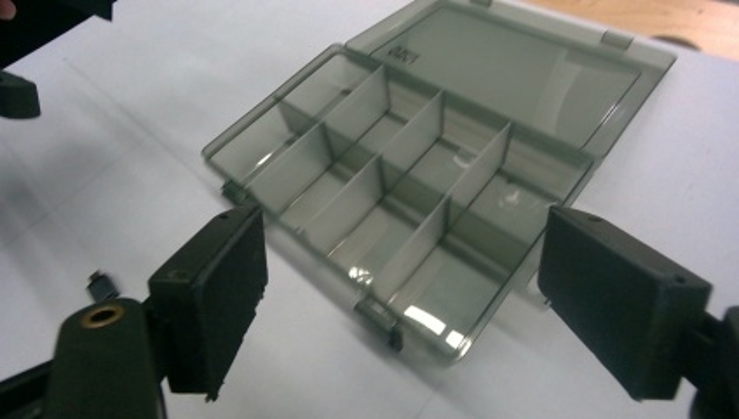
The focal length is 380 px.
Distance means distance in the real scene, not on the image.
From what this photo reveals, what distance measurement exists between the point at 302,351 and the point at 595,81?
0.276 meters

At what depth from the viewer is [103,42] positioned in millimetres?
413

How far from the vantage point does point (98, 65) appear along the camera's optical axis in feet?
1.287

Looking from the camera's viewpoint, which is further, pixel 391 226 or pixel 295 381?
pixel 391 226

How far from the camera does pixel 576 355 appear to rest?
18.8cm

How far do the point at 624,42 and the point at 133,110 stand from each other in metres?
0.419

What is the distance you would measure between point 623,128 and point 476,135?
0.096 metres

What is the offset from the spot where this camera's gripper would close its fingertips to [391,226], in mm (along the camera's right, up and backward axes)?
(6, -2, -129)

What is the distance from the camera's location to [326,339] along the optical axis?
8.33 inches

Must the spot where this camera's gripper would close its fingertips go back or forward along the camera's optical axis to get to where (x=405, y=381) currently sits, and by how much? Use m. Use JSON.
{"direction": "forward", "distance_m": 0.082}

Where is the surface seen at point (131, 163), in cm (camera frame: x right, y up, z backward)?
(-19.5, 3.9, -31.1)

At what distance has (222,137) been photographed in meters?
0.249

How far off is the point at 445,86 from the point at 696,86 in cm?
17.1

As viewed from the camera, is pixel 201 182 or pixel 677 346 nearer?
pixel 677 346

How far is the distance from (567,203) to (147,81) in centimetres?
38.2

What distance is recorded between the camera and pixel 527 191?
0.782ft

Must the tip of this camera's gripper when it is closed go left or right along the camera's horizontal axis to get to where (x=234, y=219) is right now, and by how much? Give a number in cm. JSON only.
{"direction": "left", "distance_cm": 4.1}

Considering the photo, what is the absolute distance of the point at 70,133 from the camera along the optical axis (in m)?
0.343

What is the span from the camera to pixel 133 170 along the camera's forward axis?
0.307 metres

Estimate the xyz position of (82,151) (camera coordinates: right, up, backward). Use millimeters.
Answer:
(-249, 52, -328)

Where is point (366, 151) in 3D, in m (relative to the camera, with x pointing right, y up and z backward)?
(-0.001, 0.035, -0.225)

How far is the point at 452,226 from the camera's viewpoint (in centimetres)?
21.8

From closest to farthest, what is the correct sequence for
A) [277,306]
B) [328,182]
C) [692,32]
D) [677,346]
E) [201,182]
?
[677,346]
[277,306]
[328,182]
[201,182]
[692,32]

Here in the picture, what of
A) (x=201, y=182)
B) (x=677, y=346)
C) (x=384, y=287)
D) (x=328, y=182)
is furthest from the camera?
(x=201, y=182)

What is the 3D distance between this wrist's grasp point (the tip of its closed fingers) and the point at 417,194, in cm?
11.2

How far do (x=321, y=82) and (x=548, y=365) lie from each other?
0.780 feet

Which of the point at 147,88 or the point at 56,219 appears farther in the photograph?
the point at 147,88
